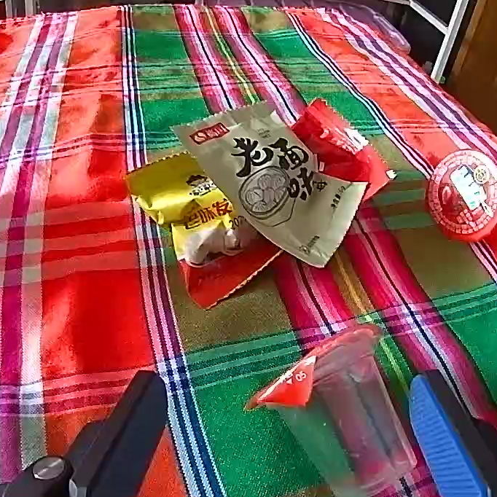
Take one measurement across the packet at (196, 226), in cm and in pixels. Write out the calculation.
True size ~ 6.0 cm
Opposite edges: (146, 165), (243, 284)
Apparent size = sqrt((243 - 146)**2 + (284 - 165)**2) = 154 px
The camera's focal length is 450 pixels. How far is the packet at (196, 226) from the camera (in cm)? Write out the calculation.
Depth = focal length * true size / apparent size = 450 * 6.0 / 154 = 17.5 cm
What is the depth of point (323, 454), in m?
0.14
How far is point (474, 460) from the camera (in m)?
0.08
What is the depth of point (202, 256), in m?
0.17
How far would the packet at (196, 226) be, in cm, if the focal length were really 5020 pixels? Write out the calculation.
Depth = focal length * true size / apparent size = 5020 * 6.0 / 154 = 195.6 cm
